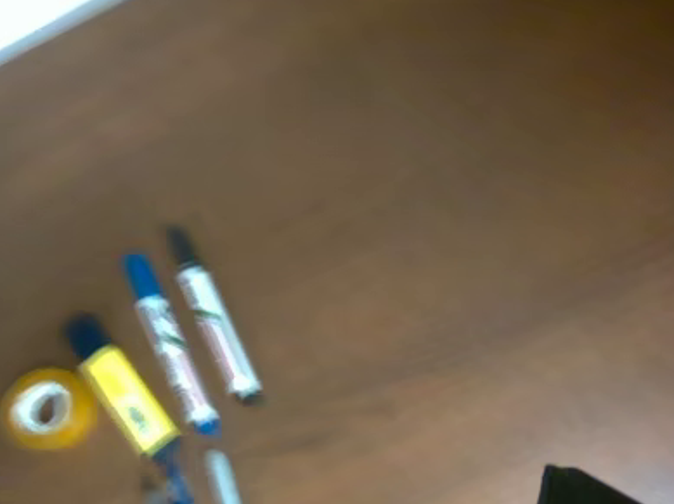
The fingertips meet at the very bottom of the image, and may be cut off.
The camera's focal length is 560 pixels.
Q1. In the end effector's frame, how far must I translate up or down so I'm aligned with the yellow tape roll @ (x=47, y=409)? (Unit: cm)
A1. down 17.1 centimeters

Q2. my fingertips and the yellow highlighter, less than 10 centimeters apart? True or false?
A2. false

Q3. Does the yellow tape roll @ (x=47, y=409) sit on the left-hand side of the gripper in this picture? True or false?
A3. true

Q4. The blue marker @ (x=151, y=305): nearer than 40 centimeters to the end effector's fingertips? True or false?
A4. true

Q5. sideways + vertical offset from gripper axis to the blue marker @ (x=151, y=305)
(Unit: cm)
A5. left 8.6 centimeters / down 10.3 centimeters

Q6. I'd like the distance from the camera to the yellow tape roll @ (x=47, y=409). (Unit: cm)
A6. 39.4 centimeters

